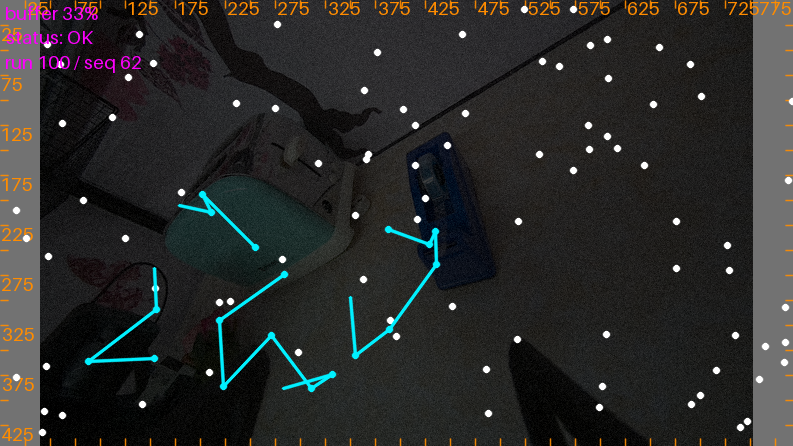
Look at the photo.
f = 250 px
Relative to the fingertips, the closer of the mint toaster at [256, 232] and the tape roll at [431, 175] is the tape roll.
